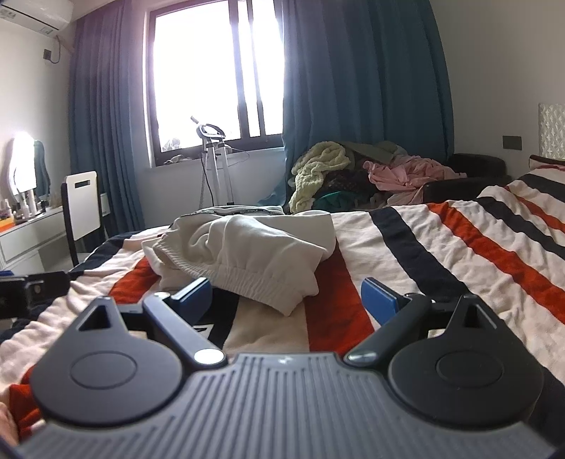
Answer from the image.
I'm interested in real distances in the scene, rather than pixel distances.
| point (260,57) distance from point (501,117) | 1.86 meters. |
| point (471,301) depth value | 0.07 meters. |
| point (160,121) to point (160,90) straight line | 0.28 meters. |
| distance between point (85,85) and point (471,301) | 2.60 meters. |
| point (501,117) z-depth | 1.24 meters. |
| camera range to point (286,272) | 0.41 meters. |
